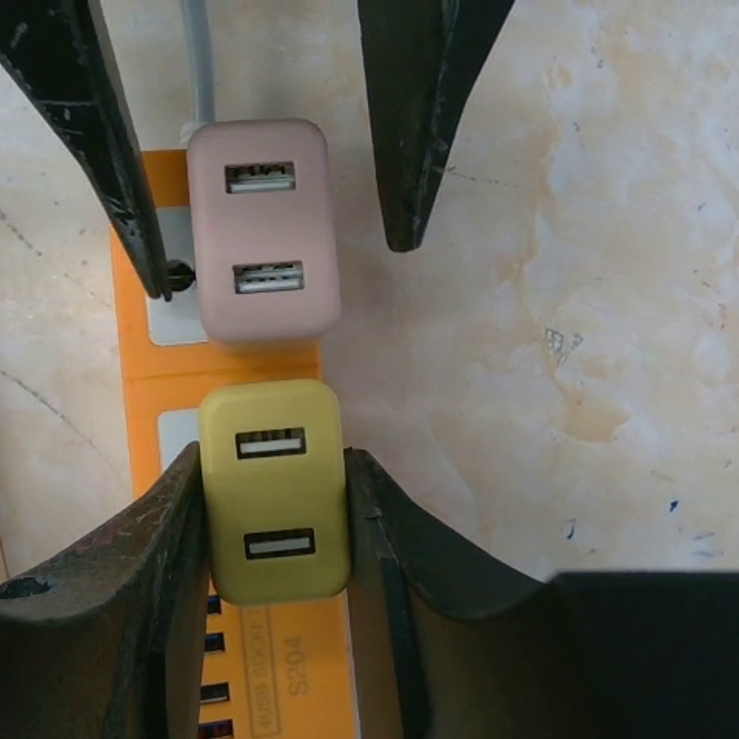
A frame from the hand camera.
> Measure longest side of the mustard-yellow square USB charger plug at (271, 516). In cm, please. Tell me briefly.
Best guess, 3.9 centimeters.
